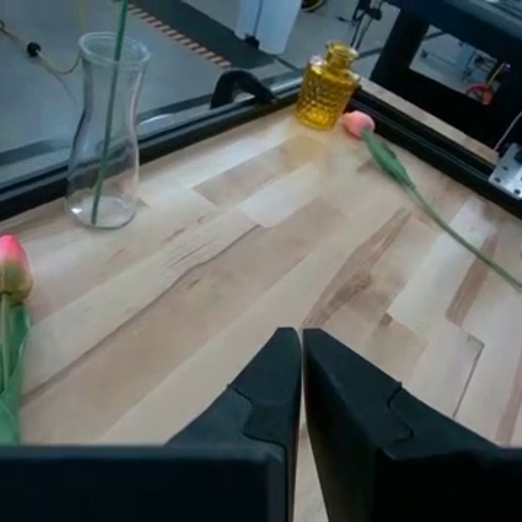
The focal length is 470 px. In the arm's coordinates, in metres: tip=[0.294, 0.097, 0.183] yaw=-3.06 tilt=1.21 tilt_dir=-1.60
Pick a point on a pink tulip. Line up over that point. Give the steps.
Pink tulip: at (5, 267)
Going straight down, the gripper lands: below the picture
Offset right in the picture ≈ -0.133 m
Offset up in the picture ≈ 0.151 m
Picture right, in the arm's axes = (cos(yaw), sin(yaw)) = (cos(-3.06), sin(-3.06)) = (-0.997, -0.082)
Picture up, in the arm's axes = (-sin(yaw), cos(yaw)) = (0.082, -0.997)
Move = offset right * picture right + offset up * picture up = -0.133 * (-0.997, -0.082) + 0.151 * (0.082, -0.997) = (0.145, -0.140) m
Target = tip + move = (0.294, 0.097) + (0.145, -0.140) = (0.439, -0.043) m
Distance to move = sqrt(0.145^2 + (-0.140)^2) = 0.202 m
Lined up to begin with (within 0.02 m)? 0.202 >= 0.02, so no
